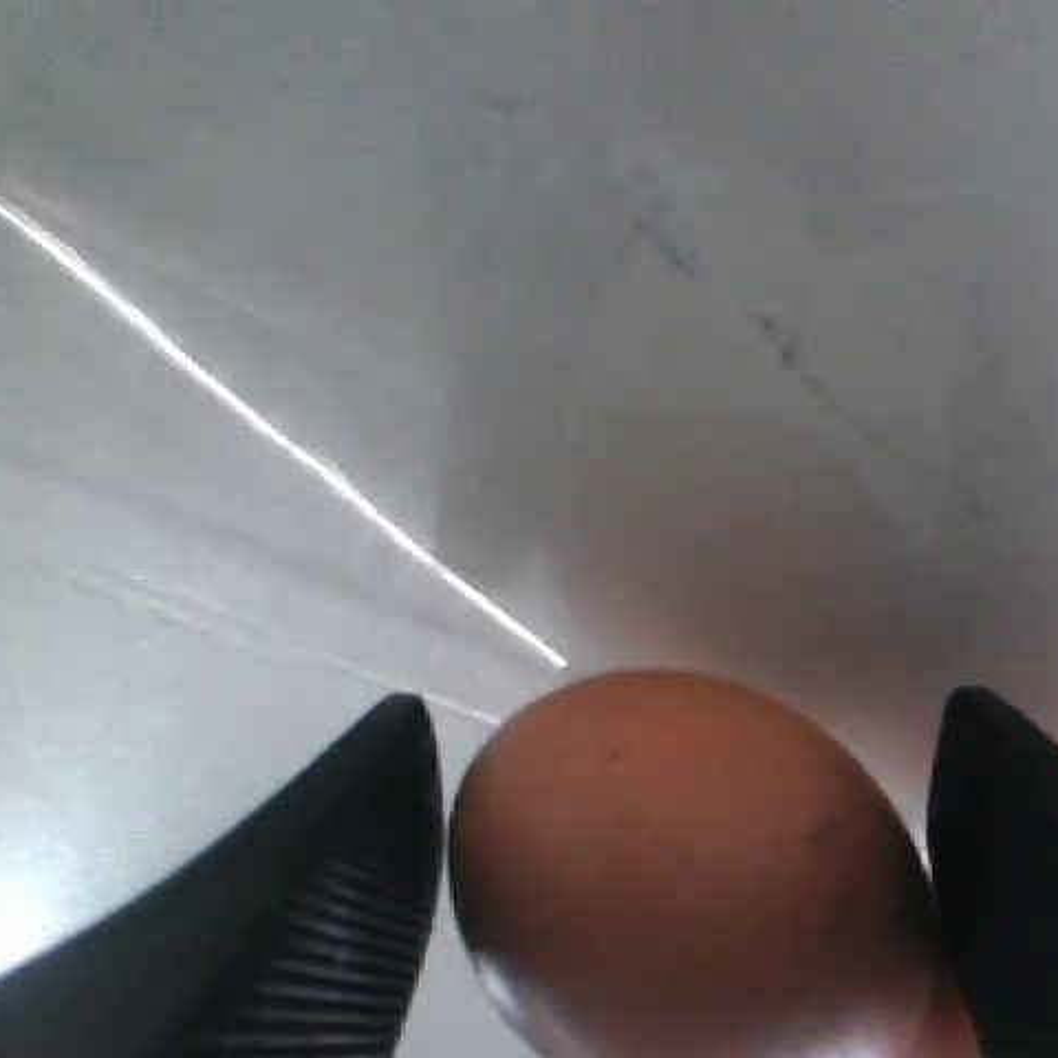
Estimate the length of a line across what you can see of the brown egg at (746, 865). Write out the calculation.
Real size ≈ 4.7 cm
Edges: (452, 865), (920, 865)
Apparent size = 920 - 452 = 468 px
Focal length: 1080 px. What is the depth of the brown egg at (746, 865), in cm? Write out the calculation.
Distance from the camera = focal length × real size / apparent size = 1080 × 4.7 / 468 = 10.8 cm
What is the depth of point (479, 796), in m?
0.108
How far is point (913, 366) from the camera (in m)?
0.101
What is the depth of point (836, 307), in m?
0.097
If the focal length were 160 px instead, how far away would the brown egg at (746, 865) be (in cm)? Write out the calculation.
Distance from the camera = focal length × real size / apparent size = 160 × 4.7 / 468 = 1.6 cm
